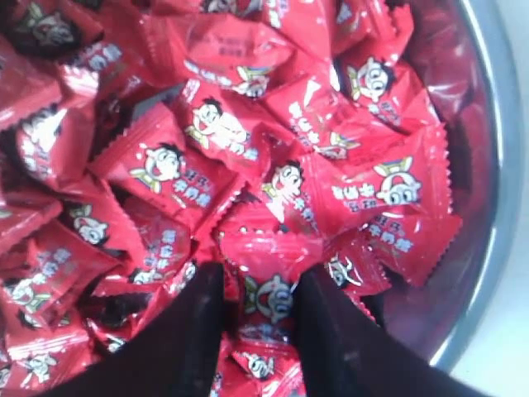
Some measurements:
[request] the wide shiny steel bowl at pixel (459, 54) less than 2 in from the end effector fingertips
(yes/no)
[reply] No.
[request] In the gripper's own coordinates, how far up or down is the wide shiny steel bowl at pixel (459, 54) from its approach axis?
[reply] Up: 2.6 in.
